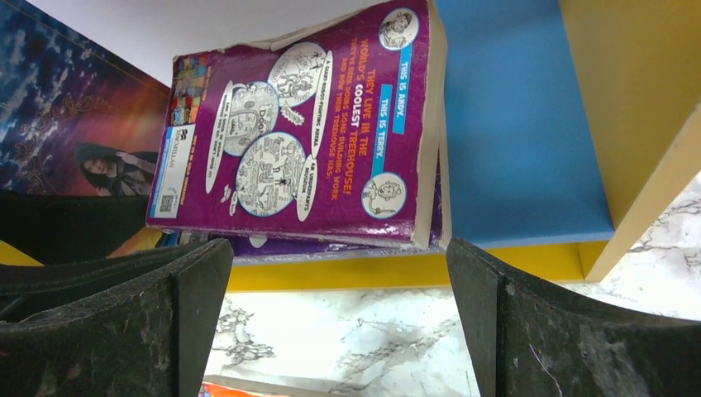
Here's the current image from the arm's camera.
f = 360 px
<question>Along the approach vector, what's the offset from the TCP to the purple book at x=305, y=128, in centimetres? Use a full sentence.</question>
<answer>In the gripper's forward direction, the gap from the tips to the purple book at x=305, y=128 measures 8.0 centimetres.</answer>
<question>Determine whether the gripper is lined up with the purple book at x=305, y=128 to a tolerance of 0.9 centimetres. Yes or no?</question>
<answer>No.</answer>
